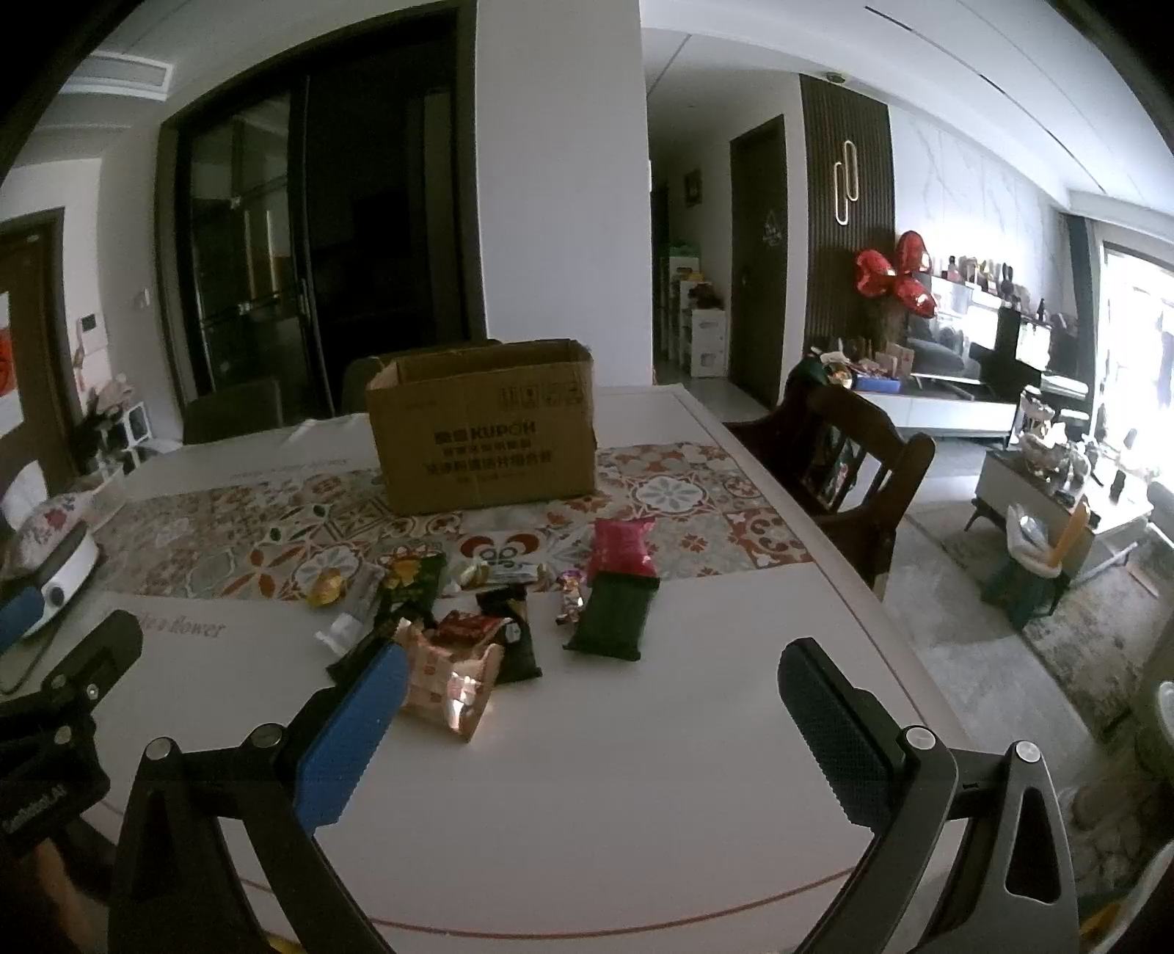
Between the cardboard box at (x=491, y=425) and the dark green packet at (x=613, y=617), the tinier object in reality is the dark green packet.
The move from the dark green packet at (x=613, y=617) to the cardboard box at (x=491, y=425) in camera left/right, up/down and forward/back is 11 cm left, 16 cm up and 11 cm forward.
